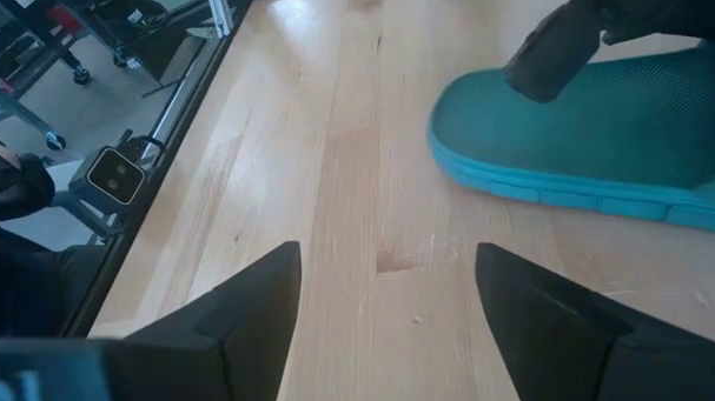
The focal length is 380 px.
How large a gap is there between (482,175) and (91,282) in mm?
325

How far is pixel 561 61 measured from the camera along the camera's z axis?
16.0cm

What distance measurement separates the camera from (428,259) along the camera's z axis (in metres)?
0.21

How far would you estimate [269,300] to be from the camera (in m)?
0.07

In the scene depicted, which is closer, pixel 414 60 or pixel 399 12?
pixel 414 60

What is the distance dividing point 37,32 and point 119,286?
269.0 centimetres

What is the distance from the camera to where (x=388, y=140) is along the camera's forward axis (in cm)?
28.9

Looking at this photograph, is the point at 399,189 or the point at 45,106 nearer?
the point at 399,189

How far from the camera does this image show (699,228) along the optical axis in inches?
6.52

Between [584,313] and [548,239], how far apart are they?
5.47 inches

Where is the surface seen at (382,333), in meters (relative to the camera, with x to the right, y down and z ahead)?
(0.013, 0.069, 0.199)

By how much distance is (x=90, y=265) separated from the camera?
0.34 meters

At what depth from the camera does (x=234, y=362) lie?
0.06 metres

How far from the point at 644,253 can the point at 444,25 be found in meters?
0.27

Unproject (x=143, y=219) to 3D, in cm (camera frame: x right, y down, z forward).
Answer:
(-20.3, 1.8, 36.4)

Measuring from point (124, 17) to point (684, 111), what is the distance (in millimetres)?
785

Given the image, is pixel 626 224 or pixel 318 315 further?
pixel 318 315

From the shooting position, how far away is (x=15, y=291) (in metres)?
0.33

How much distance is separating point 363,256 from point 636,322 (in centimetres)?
17.7

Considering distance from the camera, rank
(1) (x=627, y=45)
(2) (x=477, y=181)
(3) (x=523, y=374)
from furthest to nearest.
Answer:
(1) (x=627, y=45) > (2) (x=477, y=181) > (3) (x=523, y=374)

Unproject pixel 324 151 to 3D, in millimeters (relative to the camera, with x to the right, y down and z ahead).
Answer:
(-27, -40, 314)

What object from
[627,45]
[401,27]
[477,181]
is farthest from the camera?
[401,27]

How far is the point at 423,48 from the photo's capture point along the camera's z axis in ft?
1.13
